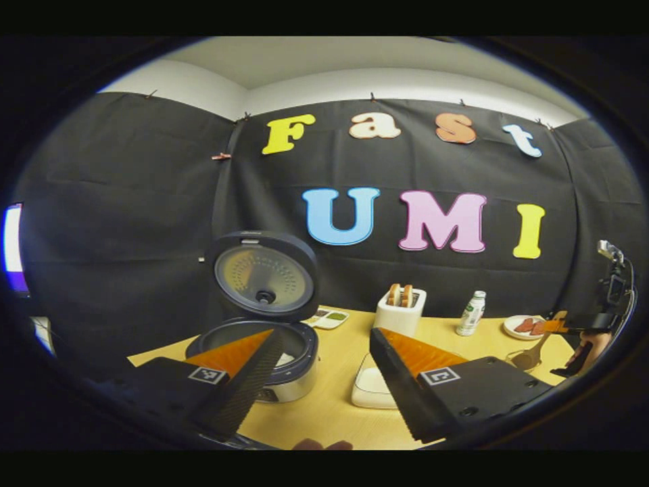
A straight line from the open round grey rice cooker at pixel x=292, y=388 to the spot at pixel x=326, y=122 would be 109.4 cm long.
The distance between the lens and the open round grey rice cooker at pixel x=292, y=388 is 26.6 cm.
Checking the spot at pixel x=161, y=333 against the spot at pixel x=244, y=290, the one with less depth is the spot at pixel x=244, y=290.
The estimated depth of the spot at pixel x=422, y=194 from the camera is 78.9 cm.
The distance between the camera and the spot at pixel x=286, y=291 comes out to 43.5 cm.
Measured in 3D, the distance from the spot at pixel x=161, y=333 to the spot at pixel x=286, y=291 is 88.6 cm.
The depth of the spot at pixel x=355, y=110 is 82.1 cm.
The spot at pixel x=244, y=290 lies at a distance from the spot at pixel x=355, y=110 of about 96.4 cm.
